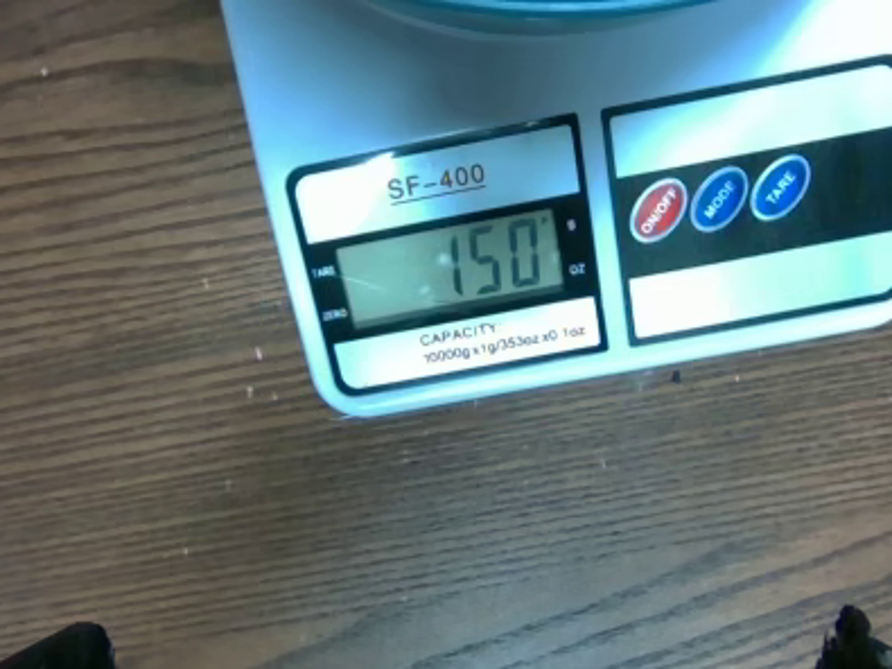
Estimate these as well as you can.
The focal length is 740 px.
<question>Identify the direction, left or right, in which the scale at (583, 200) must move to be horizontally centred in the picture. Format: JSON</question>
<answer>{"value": "left"}</answer>
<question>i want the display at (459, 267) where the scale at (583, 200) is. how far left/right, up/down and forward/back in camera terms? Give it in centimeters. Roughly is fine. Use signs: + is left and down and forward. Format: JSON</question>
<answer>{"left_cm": -3, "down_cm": -1, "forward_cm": 0}</answer>
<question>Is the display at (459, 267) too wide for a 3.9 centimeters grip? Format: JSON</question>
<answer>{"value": false}</answer>
